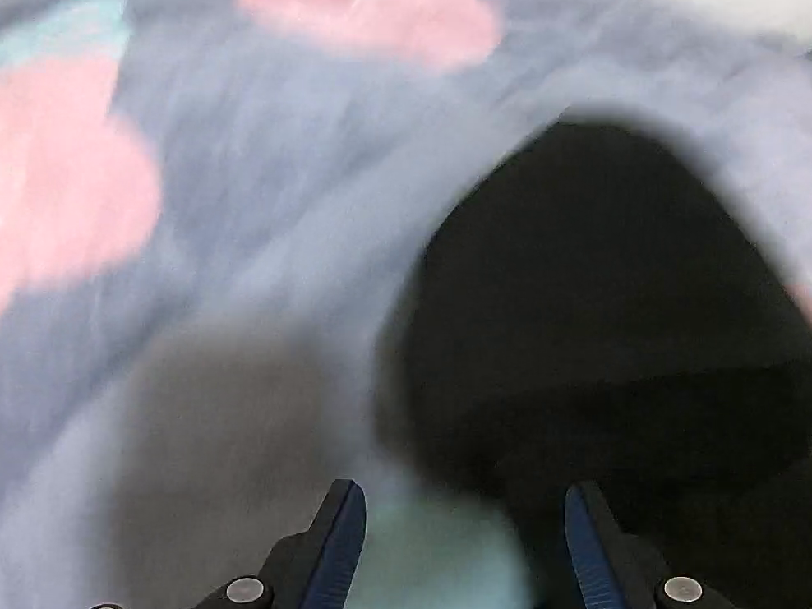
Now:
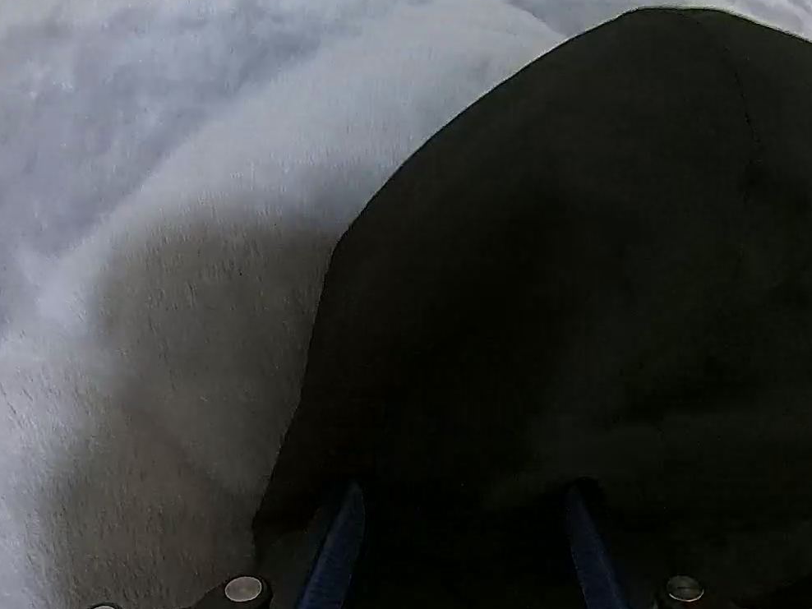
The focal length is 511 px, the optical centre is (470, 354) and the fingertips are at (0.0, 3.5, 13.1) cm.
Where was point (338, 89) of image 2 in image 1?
[377, 191]
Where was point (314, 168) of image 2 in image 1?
[370, 248]
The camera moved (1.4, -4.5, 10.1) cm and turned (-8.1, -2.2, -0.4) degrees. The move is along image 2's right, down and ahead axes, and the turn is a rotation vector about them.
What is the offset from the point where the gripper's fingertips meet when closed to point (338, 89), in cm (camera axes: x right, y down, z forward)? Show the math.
In image 1: (377, 191)
Lens distortion: too large to triangulate
Depth ≈ 14.9 cm
Right of the camera ≈ -4.4 cm
Down from the camera ≈ -8.8 cm
Offset = (right, down, depth) - fingertips = (-4.4, -8.8, 14.9) - (0.0, 3.5, 13.1) = (-4.4, -12.3, 1.8) cm
If I closed now, would that point be between the fingertips? no
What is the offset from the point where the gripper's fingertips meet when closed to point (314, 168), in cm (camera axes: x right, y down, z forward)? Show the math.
In image 1: (370, 248)
Lens distortion: too large to triangulate
Depth ≈ 13.9 cm
Right of the camera ≈ -4.6 cm
Down from the camera ≈ -5.5 cm
Offset = (right, down, depth) - fingertips = (-4.6, -5.5, 13.9) - (0.0, 3.5, 13.1) = (-4.6, -9.0, 0.8) cm
If I closed now, would that point be between the fingertips? no
